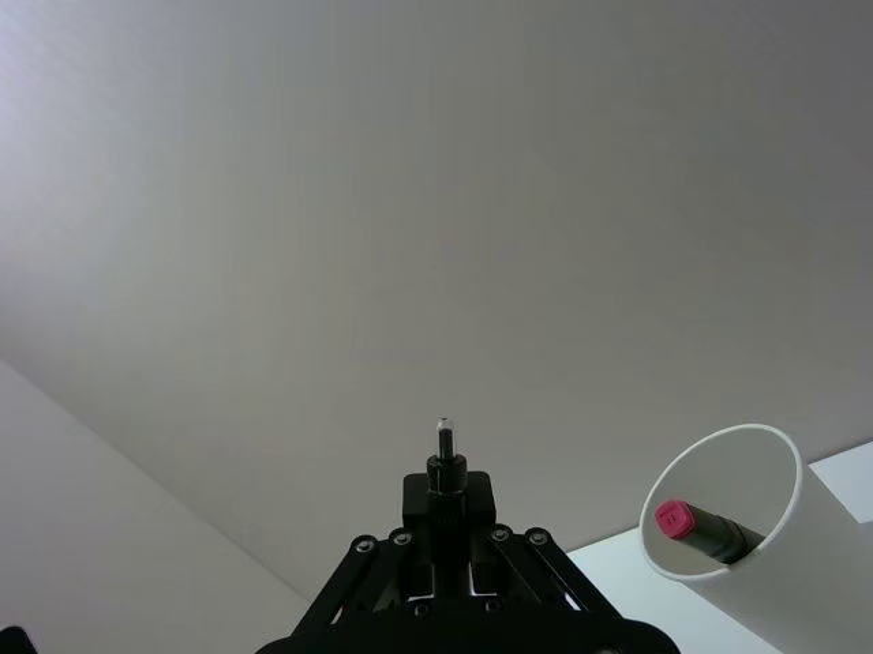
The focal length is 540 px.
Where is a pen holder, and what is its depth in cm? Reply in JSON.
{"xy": [801, 592], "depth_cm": 22.1}
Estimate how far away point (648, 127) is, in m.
0.30
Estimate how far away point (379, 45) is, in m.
0.32
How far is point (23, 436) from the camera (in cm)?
66.1
